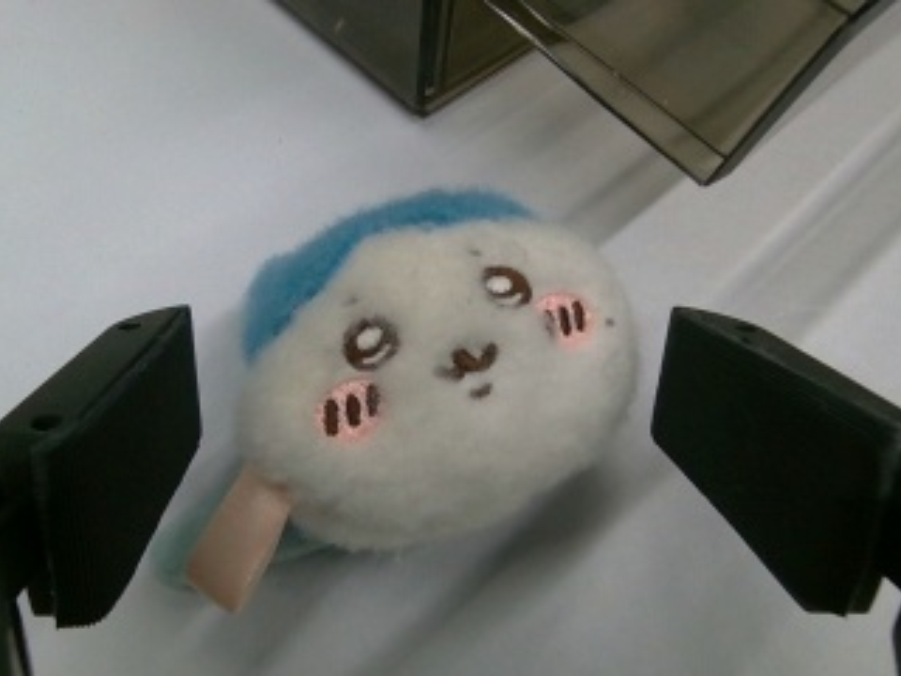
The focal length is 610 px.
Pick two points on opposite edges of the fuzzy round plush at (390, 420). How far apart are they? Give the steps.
Actual size ~ 4.9 cm
Edges: (328, 230), (429, 538)
Apparent size = sqrt((429 - 328)**2 + (538 - 230)**2) = 324 px
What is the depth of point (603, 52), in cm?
10.4
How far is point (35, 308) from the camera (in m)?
0.126
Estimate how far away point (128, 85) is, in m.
0.155
